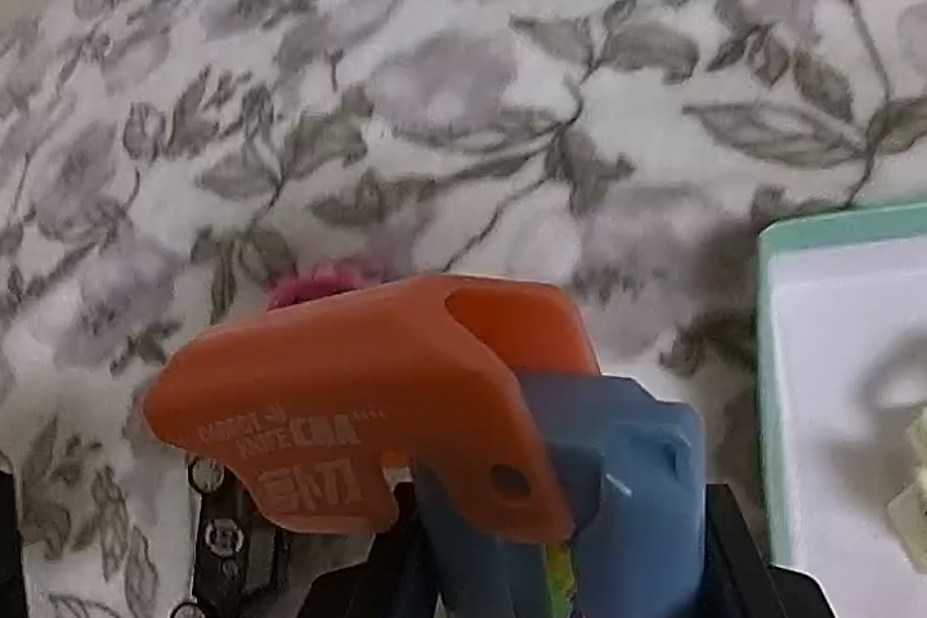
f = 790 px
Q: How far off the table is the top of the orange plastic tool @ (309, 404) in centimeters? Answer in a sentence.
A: Its top is 13.0 cm up.
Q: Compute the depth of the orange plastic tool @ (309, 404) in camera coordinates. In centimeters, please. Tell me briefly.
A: 10.0 cm or so.
